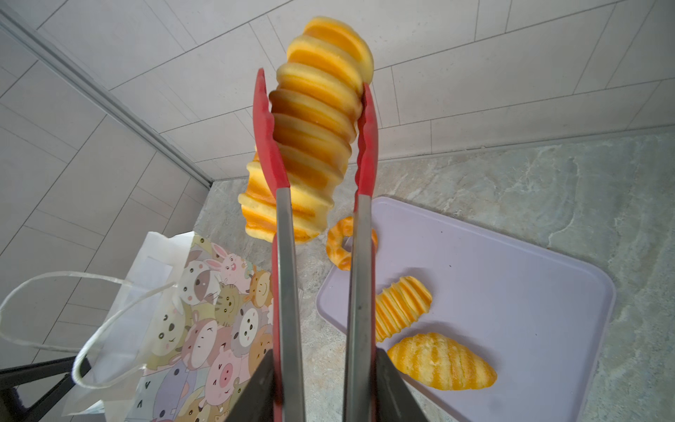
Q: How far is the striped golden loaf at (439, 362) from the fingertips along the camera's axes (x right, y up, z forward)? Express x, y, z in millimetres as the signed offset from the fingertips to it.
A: (157, -121, 228)
